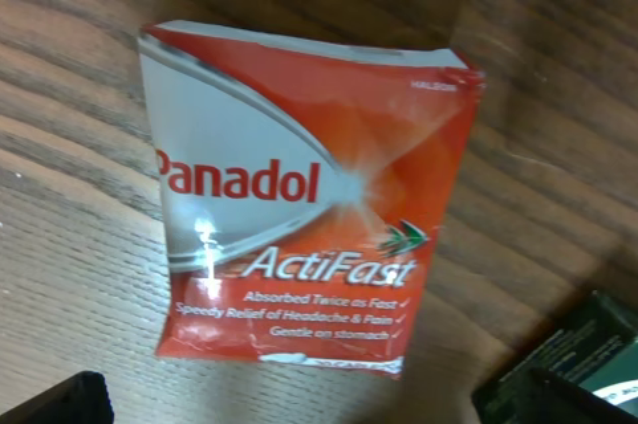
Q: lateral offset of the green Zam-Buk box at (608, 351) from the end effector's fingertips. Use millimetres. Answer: For the green Zam-Buk box at (608, 351): 98 mm to the right.
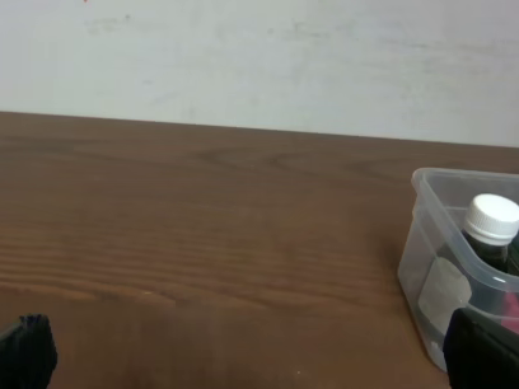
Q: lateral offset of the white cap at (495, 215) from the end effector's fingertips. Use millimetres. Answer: For the white cap at (495, 215): 157 mm to the right.
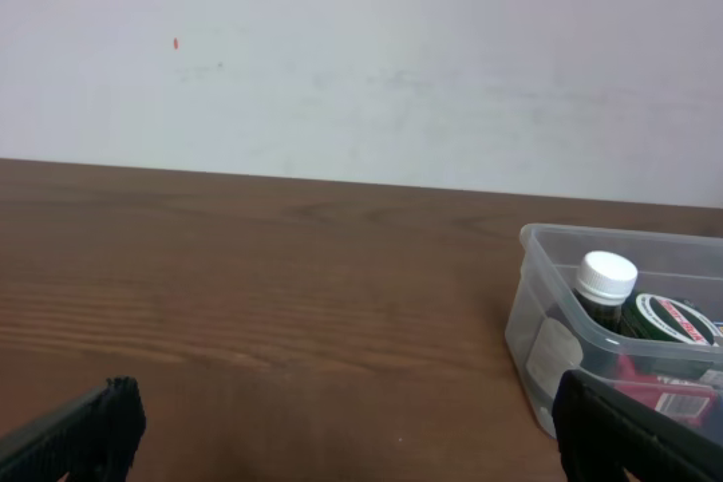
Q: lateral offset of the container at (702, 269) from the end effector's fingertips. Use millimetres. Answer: For the container at (702, 269): 281 mm to the right.
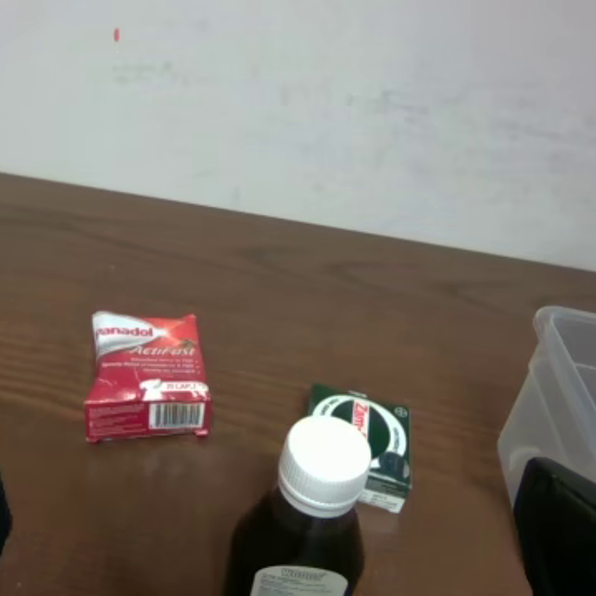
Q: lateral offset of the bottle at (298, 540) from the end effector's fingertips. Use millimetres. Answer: For the bottle at (298, 540): 18 mm to the right.
